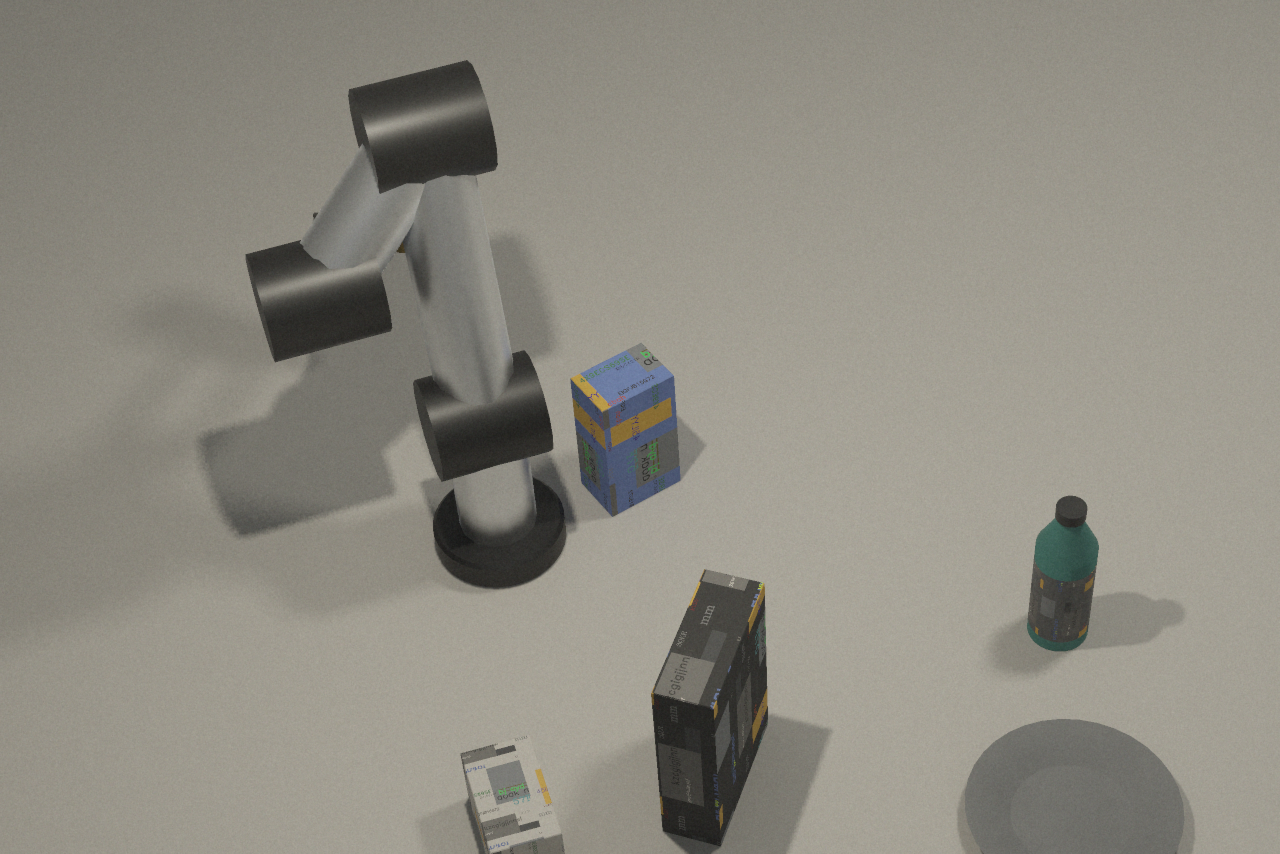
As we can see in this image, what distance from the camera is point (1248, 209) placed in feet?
9.155

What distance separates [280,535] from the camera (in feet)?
8.238

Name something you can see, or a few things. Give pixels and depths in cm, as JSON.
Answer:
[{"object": "box", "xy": [626, 429], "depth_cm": 242.5}]

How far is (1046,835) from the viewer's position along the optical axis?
2.189 m

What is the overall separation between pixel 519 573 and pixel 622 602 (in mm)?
112

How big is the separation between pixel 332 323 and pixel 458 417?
0.171 metres

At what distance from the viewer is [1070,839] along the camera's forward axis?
2184mm

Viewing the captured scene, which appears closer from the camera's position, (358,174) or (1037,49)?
(358,174)

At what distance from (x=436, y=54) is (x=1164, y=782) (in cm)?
144.1

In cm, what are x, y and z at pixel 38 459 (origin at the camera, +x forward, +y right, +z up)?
(261.1, -67.7, -3.7)

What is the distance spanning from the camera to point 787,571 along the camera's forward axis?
243.7 centimetres

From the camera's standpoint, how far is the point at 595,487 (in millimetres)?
2506

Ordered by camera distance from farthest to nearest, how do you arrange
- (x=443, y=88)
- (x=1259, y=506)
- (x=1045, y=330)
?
1. (x=1045, y=330)
2. (x=1259, y=506)
3. (x=443, y=88)

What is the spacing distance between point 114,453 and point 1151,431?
1156 millimetres

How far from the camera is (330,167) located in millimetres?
2941

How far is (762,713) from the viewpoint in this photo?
7.424ft

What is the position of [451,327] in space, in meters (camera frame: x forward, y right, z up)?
(2.259, -0.184, 0.097)
